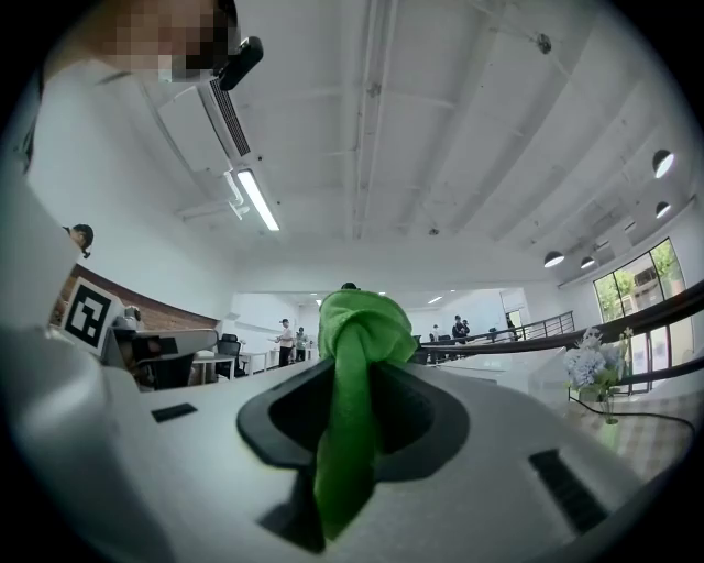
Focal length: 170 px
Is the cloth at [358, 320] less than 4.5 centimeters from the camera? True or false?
False.
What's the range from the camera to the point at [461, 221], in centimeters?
343.7 centimeters.
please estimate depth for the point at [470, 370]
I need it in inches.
17.2 inches.
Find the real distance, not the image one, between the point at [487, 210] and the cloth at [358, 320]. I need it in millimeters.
4429 millimeters.
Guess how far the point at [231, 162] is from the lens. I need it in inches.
53.7 inches.
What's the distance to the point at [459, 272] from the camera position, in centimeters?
372.8 centimeters.
